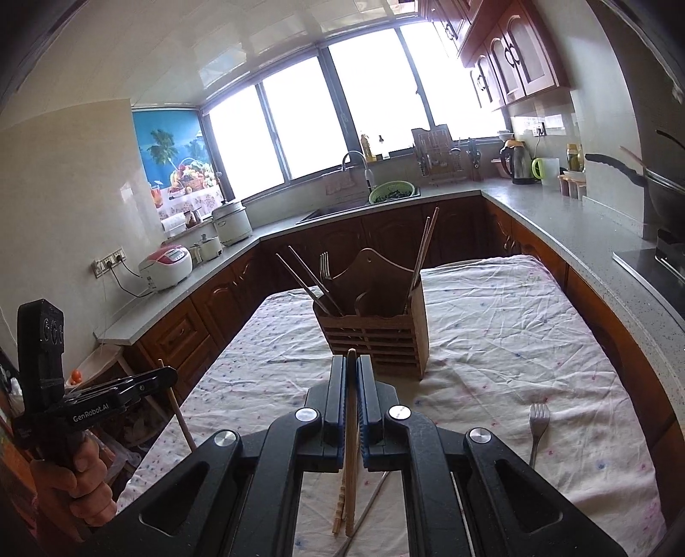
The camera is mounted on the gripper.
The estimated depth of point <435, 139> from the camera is 1.5 m.
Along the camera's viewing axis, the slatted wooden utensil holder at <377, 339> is 0.4 m out.
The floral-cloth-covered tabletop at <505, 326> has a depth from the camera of 0.4 m.
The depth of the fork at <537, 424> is 0.2 m.
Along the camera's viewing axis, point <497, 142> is 1.4 m out.
